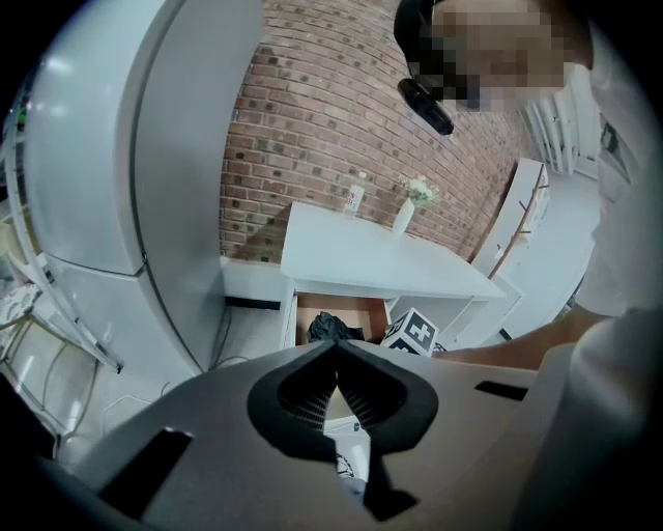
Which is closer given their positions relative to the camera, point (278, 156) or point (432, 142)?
point (278, 156)

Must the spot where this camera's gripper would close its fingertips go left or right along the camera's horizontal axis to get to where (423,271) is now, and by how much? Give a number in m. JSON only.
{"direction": "right", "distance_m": 0.300}

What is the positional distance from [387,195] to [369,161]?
22.2cm

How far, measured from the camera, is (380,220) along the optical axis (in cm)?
91.1

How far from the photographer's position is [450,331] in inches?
30.20

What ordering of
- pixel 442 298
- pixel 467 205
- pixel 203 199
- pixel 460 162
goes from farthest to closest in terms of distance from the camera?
pixel 467 205 > pixel 460 162 > pixel 442 298 > pixel 203 199

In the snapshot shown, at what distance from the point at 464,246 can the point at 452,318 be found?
3.231 feet

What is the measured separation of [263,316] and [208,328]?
39.3 centimetres

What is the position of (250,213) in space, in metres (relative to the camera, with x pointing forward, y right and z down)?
(0.715, -0.418, -0.257)

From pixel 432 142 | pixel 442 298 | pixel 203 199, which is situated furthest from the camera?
pixel 432 142

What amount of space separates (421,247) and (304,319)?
704mm

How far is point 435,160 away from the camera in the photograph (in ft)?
2.48

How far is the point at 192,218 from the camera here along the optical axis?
1.280 ft

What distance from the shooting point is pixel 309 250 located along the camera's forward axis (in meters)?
0.35

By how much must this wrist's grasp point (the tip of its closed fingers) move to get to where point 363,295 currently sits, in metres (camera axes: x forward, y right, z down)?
(0.321, 0.075, 0.033)

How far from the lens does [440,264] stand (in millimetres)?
642

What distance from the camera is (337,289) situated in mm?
381

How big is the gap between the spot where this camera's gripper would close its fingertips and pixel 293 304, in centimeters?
28.7

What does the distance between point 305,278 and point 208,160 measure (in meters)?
0.55

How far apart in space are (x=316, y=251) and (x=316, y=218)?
279mm

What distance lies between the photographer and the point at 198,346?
46.9cm

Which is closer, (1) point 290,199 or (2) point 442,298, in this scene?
(2) point 442,298

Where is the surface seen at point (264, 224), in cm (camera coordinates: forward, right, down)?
(76.7, -35.9, -20.8)

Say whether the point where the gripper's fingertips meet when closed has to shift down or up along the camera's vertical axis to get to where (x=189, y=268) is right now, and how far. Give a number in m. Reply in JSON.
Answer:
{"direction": "up", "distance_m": 0.041}

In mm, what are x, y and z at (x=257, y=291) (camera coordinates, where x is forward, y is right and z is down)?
(945, -489, 178)

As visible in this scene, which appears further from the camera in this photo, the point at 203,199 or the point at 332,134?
the point at 332,134

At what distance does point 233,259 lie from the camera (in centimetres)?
82.4
